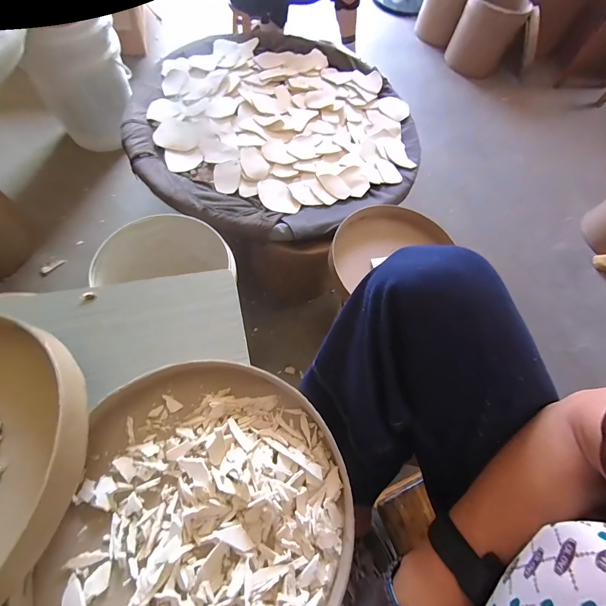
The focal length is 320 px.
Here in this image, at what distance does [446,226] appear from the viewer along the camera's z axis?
4.202ft

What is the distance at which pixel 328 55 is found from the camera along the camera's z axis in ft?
3.505

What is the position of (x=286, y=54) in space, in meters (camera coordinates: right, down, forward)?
(-0.054, -0.821, 1.042)

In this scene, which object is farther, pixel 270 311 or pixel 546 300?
pixel 546 300

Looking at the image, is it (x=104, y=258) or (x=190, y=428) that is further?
(x=104, y=258)

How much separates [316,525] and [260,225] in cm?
57.9

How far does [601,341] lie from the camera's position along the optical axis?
1036mm

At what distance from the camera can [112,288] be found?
44.0cm

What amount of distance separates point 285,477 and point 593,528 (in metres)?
0.261

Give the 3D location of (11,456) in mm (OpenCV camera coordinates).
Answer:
(-282, 148, 305)

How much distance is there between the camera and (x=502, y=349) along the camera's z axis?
0.867ft

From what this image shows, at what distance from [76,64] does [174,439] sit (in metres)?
1.088

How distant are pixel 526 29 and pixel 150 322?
1986 mm

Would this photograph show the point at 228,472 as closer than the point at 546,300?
Yes

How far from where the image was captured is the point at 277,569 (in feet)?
1.023

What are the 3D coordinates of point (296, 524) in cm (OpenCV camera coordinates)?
(-0.7, 23.1, 33.0)

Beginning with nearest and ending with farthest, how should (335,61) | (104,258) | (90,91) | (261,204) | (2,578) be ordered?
(2,578) < (104,258) < (261,204) < (90,91) < (335,61)

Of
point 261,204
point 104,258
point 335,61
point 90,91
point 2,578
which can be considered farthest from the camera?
point 335,61

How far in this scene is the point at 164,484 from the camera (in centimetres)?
34.0

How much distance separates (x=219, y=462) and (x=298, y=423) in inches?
3.86

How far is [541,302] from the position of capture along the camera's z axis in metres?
1.135

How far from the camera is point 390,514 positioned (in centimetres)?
45.6

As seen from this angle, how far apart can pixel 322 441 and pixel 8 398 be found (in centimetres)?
34.4
